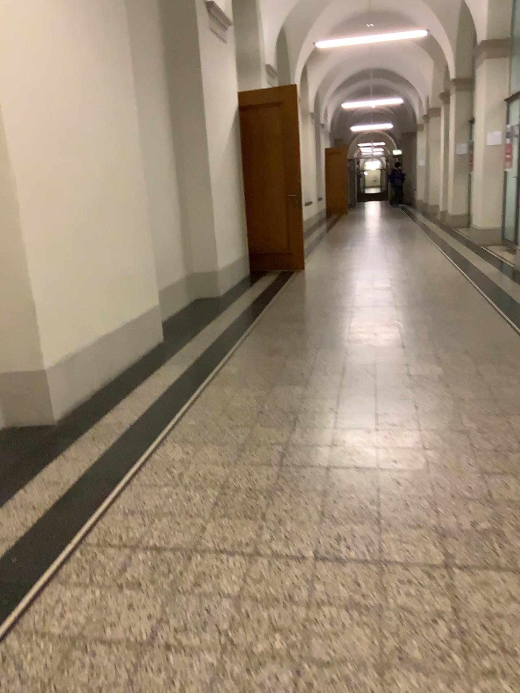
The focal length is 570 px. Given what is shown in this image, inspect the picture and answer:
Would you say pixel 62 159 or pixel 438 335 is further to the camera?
pixel 438 335

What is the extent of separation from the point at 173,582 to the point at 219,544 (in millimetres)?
225

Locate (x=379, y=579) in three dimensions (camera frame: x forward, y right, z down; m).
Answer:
(1.71, 0.36, 0.71)

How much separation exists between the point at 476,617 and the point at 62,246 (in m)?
2.59

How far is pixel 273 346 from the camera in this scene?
4.22m

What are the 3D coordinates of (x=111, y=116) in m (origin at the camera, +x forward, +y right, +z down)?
(3.70, -0.95, -1.43)

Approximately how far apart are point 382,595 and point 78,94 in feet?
9.85

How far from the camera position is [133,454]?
264 cm

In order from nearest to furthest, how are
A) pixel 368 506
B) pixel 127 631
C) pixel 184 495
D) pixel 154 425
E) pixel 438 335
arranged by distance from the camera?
pixel 127 631 → pixel 368 506 → pixel 184 495 → pixel 154 425 → pixel 438 335

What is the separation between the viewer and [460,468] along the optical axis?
7.66 feet

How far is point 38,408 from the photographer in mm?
3039

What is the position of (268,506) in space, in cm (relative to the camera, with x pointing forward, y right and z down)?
(214, 3, 62)

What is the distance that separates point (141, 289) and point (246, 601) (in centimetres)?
291

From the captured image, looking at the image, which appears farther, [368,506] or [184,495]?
[184,495]

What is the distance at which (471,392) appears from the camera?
10.3ft

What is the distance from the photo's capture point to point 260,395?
3.32 m

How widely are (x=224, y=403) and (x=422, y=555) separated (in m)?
1.62

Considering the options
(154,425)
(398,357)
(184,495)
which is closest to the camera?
(184,495)

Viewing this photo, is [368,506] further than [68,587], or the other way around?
[368,506]

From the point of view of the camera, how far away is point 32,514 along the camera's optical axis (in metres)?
2.17

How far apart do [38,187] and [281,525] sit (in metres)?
2.03

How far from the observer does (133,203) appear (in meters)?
4.05

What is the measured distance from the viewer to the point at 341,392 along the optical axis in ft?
10.7
